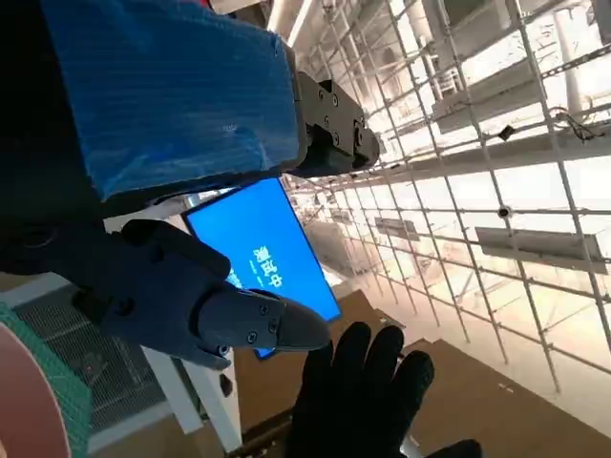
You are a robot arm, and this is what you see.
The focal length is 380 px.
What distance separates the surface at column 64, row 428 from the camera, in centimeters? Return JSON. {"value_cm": 29}
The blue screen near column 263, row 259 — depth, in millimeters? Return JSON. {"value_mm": 1331}
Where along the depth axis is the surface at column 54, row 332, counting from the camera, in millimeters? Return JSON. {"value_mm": 1249}
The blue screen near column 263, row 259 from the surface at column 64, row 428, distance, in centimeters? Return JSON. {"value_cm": 105}
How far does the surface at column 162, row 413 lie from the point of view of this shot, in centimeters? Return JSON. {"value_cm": 136}
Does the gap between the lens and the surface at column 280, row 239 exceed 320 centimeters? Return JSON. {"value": false}
